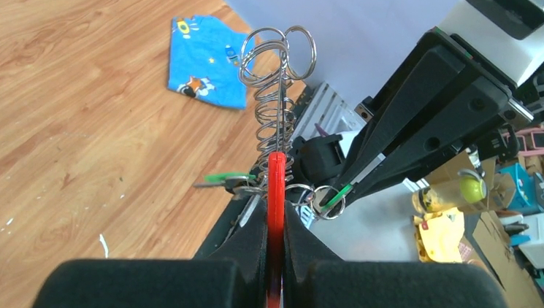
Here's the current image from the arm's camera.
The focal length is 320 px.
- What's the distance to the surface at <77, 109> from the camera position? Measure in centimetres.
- 45.8 centimetres
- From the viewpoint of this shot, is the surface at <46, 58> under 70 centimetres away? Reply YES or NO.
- YES
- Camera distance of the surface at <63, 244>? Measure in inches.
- 15.5 inches
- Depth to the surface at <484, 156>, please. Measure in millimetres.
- 1701 millimetres
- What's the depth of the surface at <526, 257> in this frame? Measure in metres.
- 2.711 metres
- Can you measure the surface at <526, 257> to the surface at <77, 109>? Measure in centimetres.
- 354.4 centimetres
